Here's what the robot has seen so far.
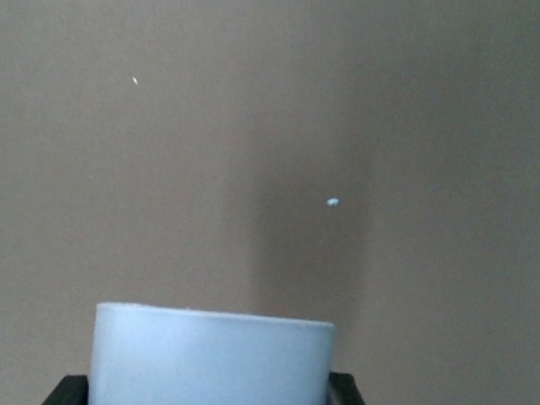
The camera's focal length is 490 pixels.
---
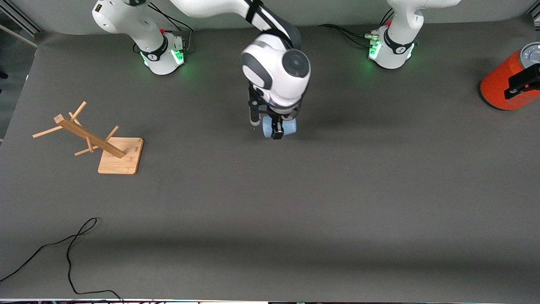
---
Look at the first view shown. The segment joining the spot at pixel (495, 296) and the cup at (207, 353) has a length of 277 mm.
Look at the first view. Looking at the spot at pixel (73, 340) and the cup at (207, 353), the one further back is the spot at pixel (73, 340).
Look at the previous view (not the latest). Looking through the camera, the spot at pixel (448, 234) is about 340 mm away.
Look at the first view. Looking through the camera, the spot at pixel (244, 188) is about 328 mm away.
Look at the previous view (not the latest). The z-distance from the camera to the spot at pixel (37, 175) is 313 mm.
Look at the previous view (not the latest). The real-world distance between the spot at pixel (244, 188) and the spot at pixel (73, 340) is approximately 152 mm.
